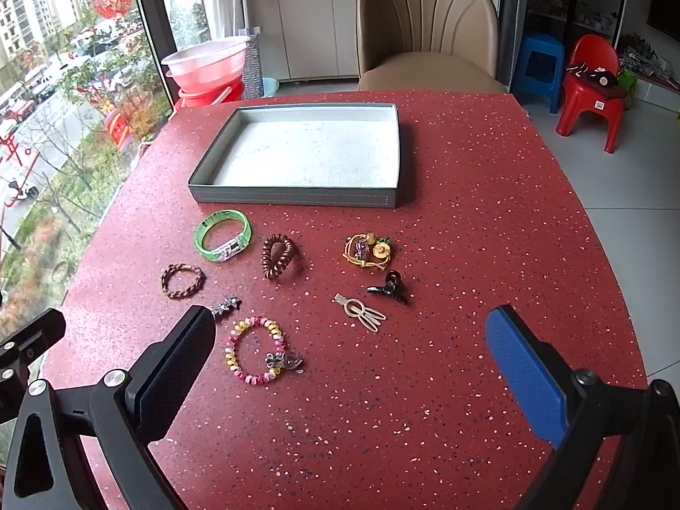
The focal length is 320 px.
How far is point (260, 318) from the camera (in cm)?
31.3
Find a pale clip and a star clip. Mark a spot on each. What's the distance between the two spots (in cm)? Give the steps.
Pale clip: pixel (361, 312), depth ≈ 31.6 cm
Star clip: pixel (224, 306), depth ≈ 31.9 cm
Difference in the image plane ≈ 14.6 cm
Depth difference = 31.9 − 31.6 = 0.3 cm
Straight-line distance = √(difference in the image plane² + depth difference²) = √(14.6² + 0.3²) = 14.6 cm
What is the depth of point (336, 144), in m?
0.505
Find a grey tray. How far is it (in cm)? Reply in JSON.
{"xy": [295, 197], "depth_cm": 41.1}
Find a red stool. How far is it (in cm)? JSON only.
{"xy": [586, 100], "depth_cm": 125.3}
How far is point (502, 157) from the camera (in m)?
0.476
